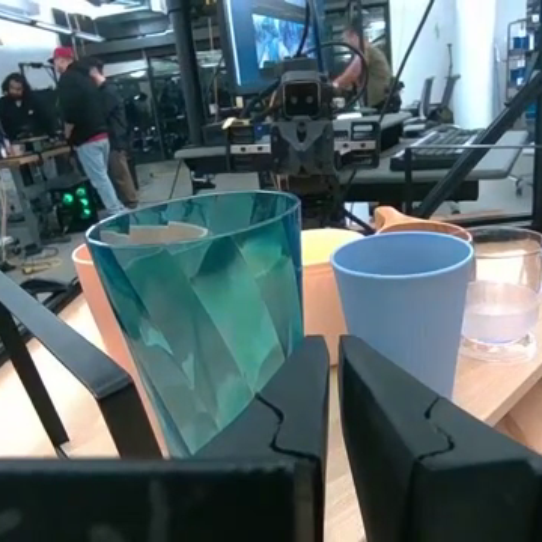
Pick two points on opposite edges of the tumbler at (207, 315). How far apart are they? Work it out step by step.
Real size ≈ 7.5 cm
Edges: (128, 345), (301, 281)
Size in the image = √((301 − 128)² + (345 − 281)²) = 184 px
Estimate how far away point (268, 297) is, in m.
0.19
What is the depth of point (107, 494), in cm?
3.5
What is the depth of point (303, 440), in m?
0.06
